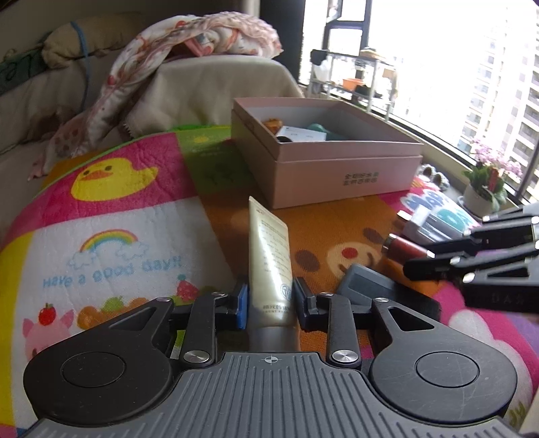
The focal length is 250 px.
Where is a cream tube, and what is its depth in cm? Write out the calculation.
Position in the image: (271, 249)
Endpoints: (248, 276), (292, 272)
Span in the image = sqrt((292 - 248)^2 + (276 - 272)^2) = 44 px
True span: about 2.4 cm
Depth = focal length * true span / span in the image = 250 * 2.4 / 44 = 13.6 cm
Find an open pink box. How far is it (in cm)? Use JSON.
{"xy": [337, 175], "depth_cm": 24.2}
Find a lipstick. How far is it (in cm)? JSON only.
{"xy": [403, 248], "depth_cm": 17.5}
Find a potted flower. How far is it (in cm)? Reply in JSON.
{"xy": [485, 189], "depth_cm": 114.8}
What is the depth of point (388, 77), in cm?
182.0
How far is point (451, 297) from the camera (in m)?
0.168
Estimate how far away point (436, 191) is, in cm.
32.0
